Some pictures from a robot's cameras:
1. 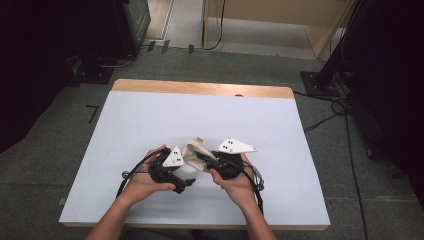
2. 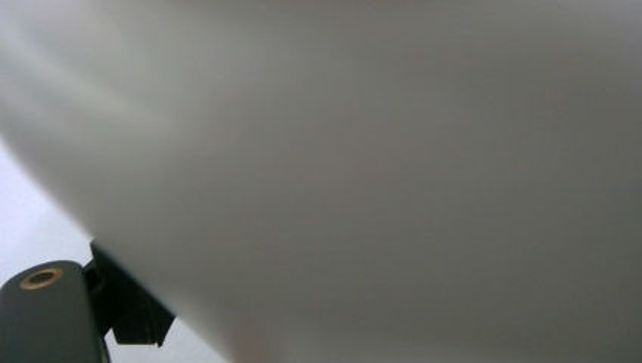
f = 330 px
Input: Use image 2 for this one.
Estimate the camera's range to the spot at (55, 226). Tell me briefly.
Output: The spot at (55, 226) sits 6.3 inches from the camera.
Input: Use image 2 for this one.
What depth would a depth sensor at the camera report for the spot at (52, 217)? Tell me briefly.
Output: The estimated depth of the spot at (52, 217) from the camera is 6.4 inches.
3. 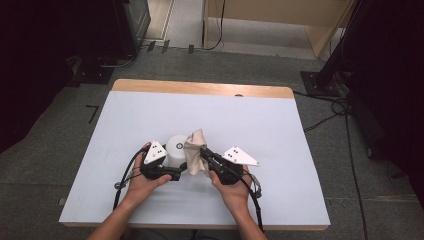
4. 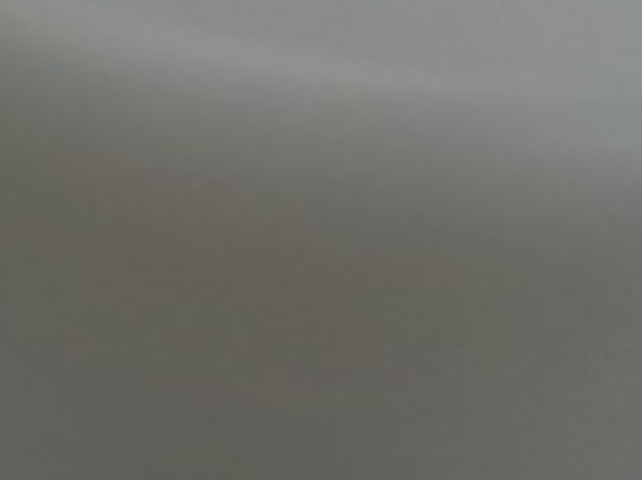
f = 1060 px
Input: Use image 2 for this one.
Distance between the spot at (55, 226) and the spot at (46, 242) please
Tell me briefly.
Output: Taking depth into account, the spot at (55, 226) and the spot at (46, 242) are 0.4 inches apart.
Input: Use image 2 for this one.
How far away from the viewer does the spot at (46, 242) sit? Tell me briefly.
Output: Looking through the camera, the spot at (46, 242) is about 6.1 inches away.
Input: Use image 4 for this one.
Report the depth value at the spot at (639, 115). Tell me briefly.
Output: From where the picture was taken, the spot at (639, 115) is about 1.9 inches away.
